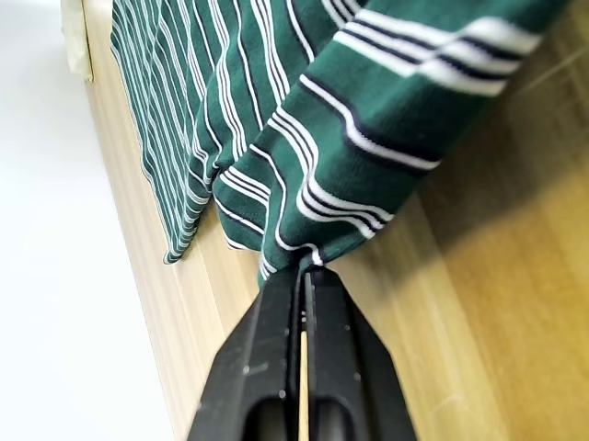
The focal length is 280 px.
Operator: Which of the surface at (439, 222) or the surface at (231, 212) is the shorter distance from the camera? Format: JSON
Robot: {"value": "surface at (439, 222)"}
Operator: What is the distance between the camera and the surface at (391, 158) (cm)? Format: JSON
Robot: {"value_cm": 6.2}
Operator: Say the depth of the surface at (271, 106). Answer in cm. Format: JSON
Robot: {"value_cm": 10.1}
